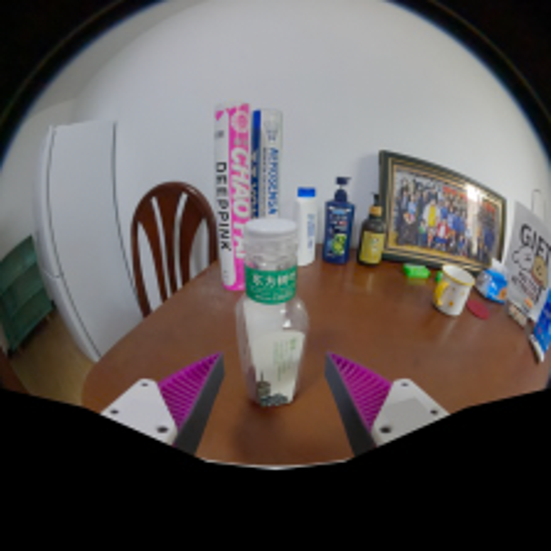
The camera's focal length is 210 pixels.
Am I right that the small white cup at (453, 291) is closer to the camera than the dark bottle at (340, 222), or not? yes
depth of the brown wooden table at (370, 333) about 33.3 centimeters
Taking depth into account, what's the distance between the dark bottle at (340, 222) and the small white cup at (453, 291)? about 32.7 centimeters
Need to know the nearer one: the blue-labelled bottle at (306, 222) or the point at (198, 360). the point at (198, 360)
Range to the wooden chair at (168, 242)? about 71.1 centimeters
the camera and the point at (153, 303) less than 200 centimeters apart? yes
